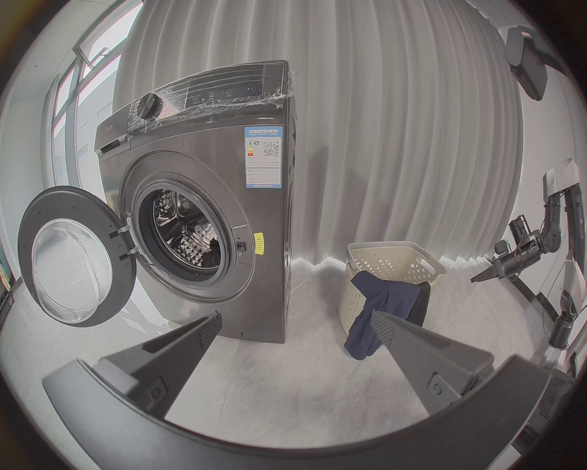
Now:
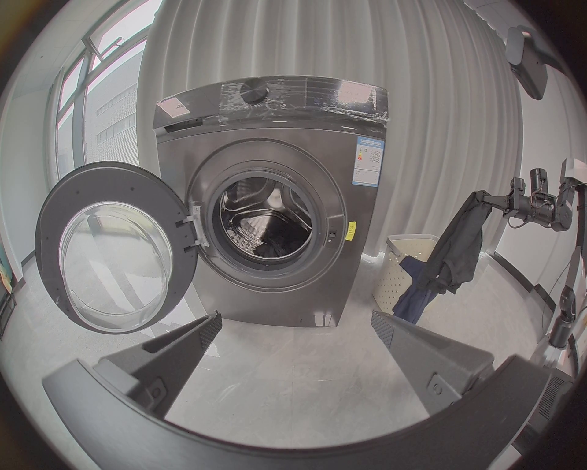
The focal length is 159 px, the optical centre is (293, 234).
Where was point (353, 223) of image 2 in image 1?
[259, 235]
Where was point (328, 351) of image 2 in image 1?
[270, 368]
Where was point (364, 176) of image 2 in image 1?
[260, 176]
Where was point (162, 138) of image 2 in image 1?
[101, 158]
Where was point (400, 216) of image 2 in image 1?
[377, 219]
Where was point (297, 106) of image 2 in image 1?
[179, 111]
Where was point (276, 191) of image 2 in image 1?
hidden
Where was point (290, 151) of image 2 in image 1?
[181, 159]
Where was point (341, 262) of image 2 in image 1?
[260, 278]
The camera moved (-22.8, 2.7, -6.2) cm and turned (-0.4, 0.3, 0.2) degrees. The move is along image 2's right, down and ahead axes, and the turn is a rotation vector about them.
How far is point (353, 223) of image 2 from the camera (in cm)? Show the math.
Same point in image 1: (259, 235)
Lens distortion: small
Corrected for the turn = (259, 235) rotated by (0.4, -0.3, -0.2) degrees = (258, 234)
Parallax in x = 258 - 353 = -95 px
Pixels from centre = 258 - 293 = -35 px
Depth = (focal length × move right - pixels from centre × move ahead) / parallax = (159 × (-22.8) - (-35) × (-6.2)) / (-95) = (-3625.2 - 217) / (-95) = -3842.2 / (-95) = 40.4 cm
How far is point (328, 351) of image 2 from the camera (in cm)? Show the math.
Same point in image 1: (270, 368)
Lens distortion: too large to triangulate
Estimated depth ≈ 54.4 cm
